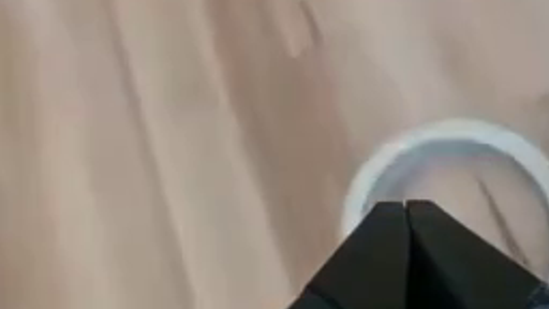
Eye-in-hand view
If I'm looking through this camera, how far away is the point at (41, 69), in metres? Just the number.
0.406

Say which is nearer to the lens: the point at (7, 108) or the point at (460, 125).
point at (460, 125)

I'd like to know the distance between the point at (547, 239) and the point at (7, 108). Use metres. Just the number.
0.303

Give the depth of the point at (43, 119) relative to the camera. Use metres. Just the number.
0.400

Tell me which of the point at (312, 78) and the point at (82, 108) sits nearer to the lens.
point at (312, 78)

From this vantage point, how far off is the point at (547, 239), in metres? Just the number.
0.286

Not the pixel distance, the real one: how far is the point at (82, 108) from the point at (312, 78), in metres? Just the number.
0.135

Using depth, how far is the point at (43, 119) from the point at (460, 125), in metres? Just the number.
0.233

